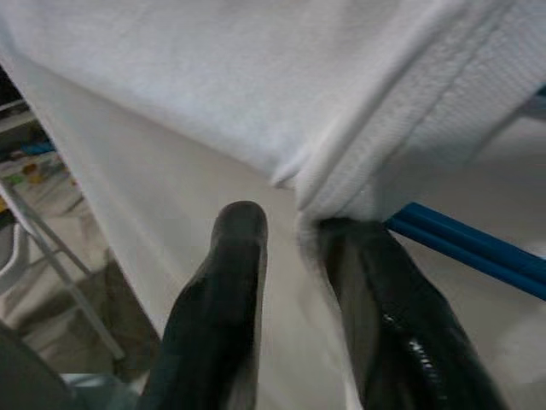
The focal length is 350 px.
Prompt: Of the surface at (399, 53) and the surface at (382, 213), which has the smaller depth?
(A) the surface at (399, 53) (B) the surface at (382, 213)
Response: (A)

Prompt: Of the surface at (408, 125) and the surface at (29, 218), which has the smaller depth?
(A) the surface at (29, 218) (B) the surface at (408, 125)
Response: (B)

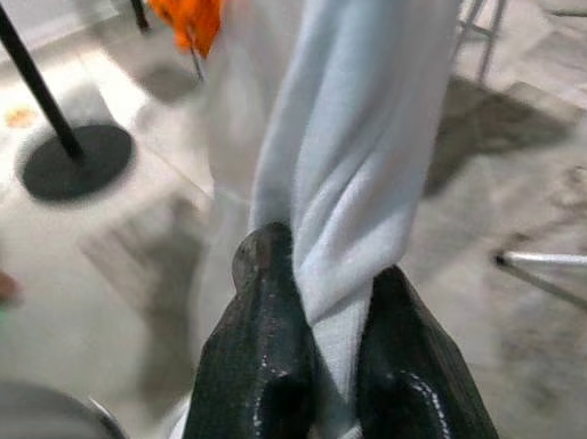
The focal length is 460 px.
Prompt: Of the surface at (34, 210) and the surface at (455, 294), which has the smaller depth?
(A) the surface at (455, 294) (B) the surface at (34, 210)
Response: (A)

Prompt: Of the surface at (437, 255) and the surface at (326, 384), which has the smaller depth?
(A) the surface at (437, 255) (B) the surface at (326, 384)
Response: (B)

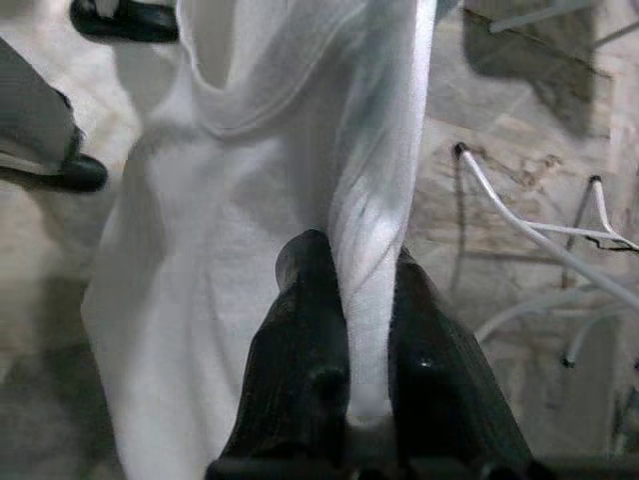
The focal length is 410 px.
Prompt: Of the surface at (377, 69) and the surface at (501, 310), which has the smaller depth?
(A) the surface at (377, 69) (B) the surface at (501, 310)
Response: (A)

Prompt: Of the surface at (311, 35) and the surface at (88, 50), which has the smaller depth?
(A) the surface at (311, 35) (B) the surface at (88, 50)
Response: (A)

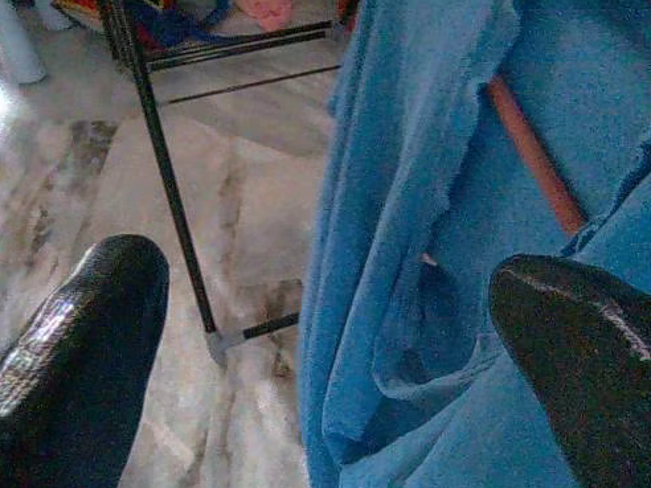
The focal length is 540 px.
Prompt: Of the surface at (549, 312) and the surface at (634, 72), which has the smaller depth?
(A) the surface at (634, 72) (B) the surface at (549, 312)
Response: (B)

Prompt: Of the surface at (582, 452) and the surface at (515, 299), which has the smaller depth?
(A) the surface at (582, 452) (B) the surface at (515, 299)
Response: (A)

